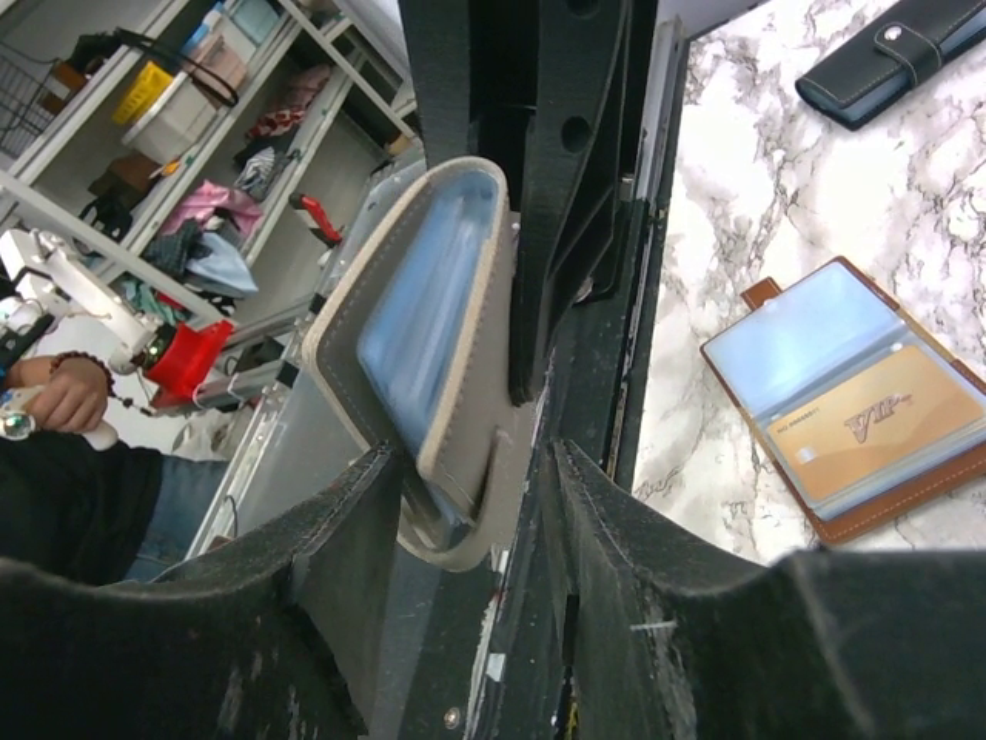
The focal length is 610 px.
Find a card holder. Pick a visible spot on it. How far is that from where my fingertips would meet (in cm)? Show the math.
Where the fingertips would meet: pixel (474, 454), depth ≈ 14.9 cm
Card holder: pixel (848, 497), depth ≈ 29.4 cm
Ahead = object depth - fingertip depth = 29.4 - 14.9 = 14.5 cm
Right of the fingertips ≈ 17.8 cm
Down from the fingertips ≈ 4.1 cm
Distance = sqrt(ahead^2 + right^2 + down^2) = sqrt(14.5^2 + 17.8^2 + 4.1^2) = 23.3 cm
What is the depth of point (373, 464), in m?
0.125
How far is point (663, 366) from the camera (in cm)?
42.9
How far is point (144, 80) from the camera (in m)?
1.945
